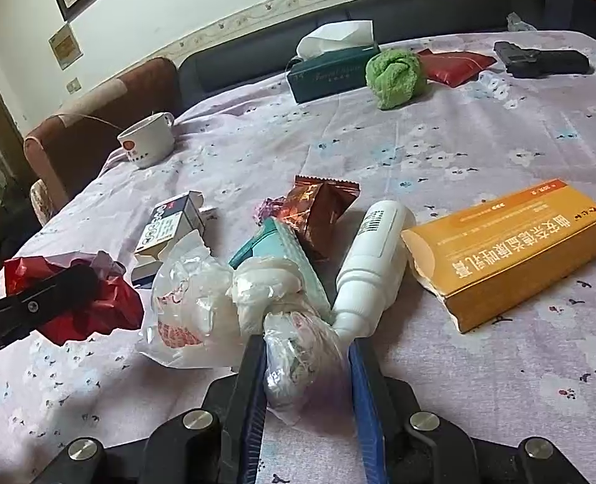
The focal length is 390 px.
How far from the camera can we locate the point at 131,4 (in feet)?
6.007

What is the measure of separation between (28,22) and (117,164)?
2.776m

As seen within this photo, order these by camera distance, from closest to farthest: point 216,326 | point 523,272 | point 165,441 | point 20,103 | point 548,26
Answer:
point 165,441 → point 216,326 → point 523,272 → point 548,26 → point 20,103

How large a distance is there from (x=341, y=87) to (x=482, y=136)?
286mm

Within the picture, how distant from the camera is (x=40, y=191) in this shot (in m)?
1.499

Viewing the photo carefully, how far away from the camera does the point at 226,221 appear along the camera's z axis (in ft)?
1.047

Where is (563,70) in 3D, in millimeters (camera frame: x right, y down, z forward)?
(326, -215, 354)

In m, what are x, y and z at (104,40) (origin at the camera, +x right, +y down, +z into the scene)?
(-1.277, -1.332, 2.041)

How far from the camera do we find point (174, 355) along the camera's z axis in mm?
135

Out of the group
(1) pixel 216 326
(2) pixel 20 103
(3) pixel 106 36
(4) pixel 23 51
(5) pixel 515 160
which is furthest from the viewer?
(2) pixel 20 103

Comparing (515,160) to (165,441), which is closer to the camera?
(165,441)

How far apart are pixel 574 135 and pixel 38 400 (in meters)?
0.454

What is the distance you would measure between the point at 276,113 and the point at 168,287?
458 mm

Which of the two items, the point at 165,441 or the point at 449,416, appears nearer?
the point at 165,441

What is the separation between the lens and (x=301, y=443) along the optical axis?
14.0 cm

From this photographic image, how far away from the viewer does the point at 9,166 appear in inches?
106.88

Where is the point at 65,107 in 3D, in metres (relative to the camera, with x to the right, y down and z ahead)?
(-1.083, -0.628, 1.469)

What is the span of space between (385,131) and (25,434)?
0.396 m

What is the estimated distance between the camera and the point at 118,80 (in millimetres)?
1705

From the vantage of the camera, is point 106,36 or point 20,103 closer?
point 106,36

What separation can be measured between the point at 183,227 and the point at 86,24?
2630 millimetres

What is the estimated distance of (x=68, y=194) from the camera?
146.7 centimetres

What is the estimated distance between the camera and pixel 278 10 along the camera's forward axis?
1.655 m
